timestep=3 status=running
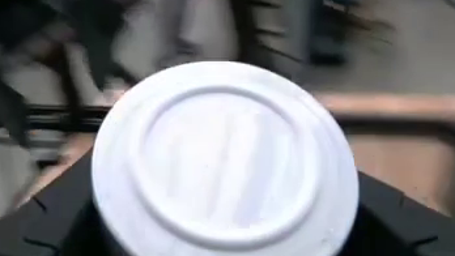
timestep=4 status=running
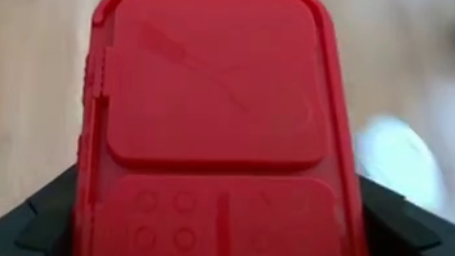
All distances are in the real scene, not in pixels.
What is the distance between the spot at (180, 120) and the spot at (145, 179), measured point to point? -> 12 millimetres
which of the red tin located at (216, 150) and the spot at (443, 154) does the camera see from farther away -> the spot at (443, 154)
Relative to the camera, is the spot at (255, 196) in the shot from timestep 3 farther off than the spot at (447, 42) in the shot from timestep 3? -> no
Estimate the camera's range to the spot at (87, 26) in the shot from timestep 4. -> 271 millimetres
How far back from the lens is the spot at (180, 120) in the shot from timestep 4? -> 74 millimetres
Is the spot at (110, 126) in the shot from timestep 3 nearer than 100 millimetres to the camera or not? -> yes
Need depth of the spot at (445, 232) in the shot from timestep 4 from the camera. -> 70 millimetres
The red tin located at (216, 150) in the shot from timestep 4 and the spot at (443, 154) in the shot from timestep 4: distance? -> 392 millimetres
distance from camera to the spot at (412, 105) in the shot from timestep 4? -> 414 millimetres
